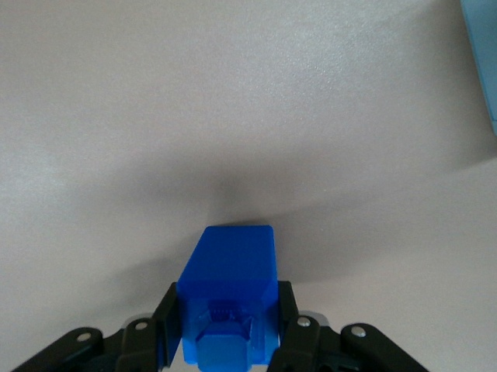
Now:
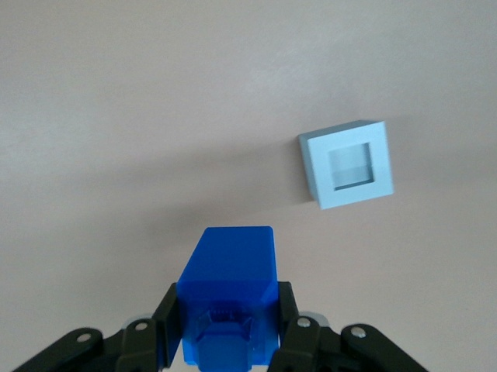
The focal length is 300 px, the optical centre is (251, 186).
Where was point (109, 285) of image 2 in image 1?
out of view
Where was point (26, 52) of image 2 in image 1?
out of view
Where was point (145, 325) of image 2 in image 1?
on the gripper
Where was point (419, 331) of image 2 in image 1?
out of view
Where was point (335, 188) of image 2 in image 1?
out of view
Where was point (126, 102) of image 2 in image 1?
out of view
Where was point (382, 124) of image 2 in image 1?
out of view
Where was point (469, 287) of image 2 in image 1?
out of view
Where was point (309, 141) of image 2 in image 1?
out of view
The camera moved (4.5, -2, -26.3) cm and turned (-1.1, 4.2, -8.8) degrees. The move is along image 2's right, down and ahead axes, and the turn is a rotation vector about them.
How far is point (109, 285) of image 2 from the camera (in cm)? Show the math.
Match in image 1: out of view, so can't triangulate
Depth by eye: about 49.2 cm
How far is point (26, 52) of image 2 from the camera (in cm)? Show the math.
Match in image 1: out of view, so can't triangulate
Depth by eye: about 40.5 cm
